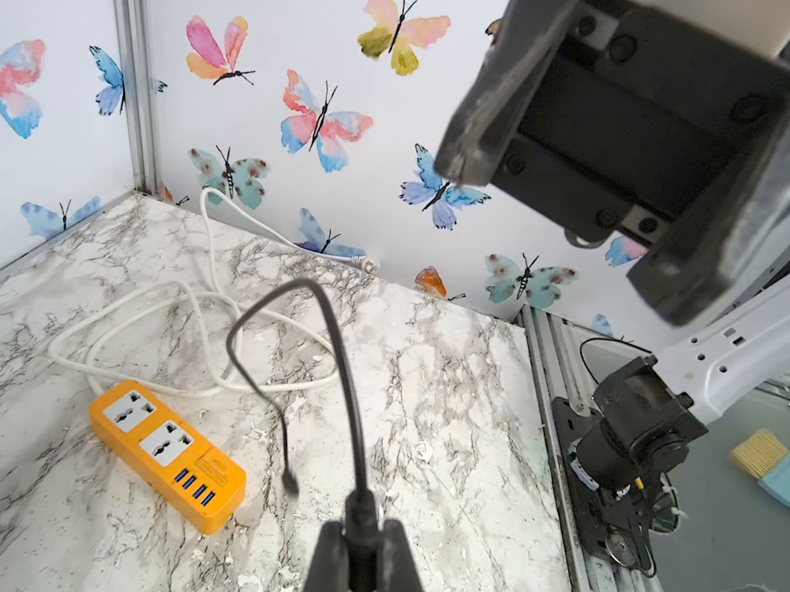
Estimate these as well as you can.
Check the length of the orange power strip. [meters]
0.162 meters

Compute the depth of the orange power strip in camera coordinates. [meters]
0.362 meters

